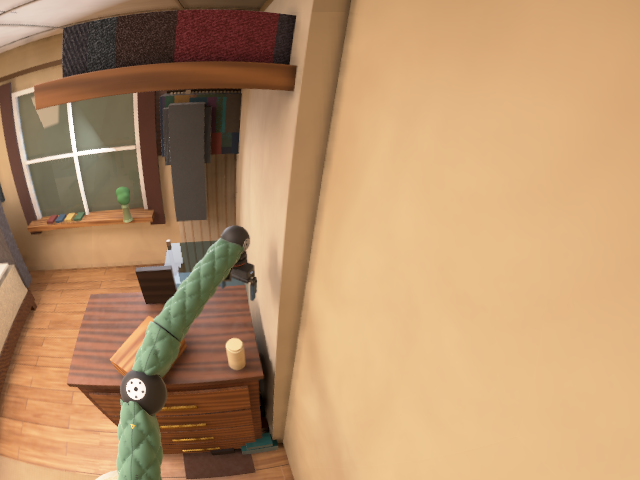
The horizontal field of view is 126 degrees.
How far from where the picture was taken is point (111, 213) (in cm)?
251.5

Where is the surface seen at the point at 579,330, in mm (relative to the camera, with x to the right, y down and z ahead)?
(204, 71, 156)

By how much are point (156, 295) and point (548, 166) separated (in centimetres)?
150.2

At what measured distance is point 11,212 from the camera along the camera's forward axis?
2025 mm

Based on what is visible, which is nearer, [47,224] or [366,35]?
[366,35]

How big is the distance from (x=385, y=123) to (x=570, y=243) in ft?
1.037

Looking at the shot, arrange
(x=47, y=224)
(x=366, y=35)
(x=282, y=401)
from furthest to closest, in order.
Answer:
(x=47, y=224), (x=282, y=401), (x=366, y=35)

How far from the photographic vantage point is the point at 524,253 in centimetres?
21.3

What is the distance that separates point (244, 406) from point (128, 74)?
1.392 meters

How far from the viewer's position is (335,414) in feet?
2.268

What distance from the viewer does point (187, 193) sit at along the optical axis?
216.7cm

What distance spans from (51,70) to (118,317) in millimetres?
2525

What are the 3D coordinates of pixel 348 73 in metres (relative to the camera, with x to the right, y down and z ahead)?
(0.056, -0.327, 0.505)

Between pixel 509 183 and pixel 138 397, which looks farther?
pixel 138 397

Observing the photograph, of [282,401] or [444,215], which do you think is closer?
[444,215]

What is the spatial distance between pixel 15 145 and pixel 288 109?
326.1cm

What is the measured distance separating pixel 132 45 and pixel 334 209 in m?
0.616

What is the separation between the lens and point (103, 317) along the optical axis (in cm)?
113.0

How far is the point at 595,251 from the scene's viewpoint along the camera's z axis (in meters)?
0.146

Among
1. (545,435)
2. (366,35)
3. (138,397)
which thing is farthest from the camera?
(138,397)

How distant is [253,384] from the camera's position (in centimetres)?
114.9

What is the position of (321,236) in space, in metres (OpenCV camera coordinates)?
(0.004, -0.009, 0.712)

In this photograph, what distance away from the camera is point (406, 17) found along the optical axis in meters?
0.316
